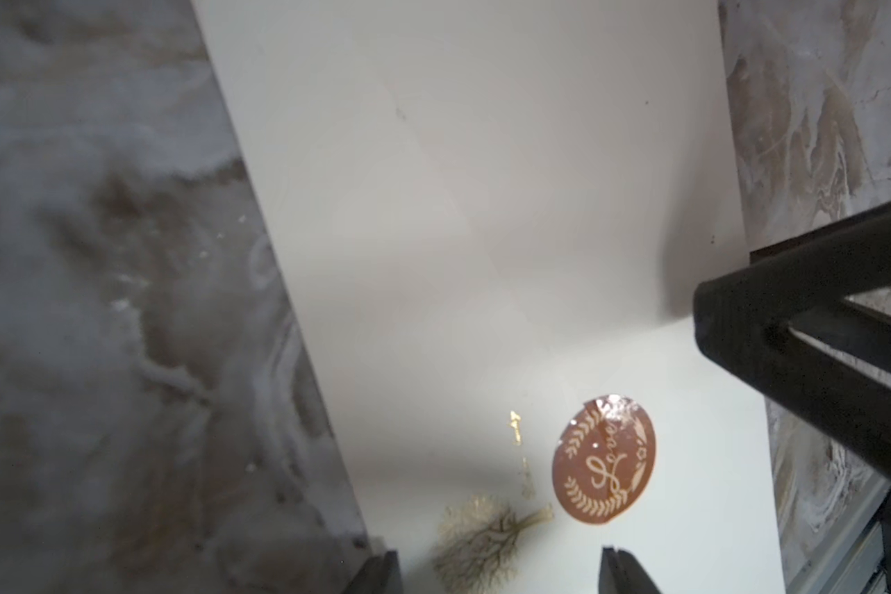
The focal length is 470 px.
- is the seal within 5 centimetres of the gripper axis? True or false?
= True
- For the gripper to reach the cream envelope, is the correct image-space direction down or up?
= up
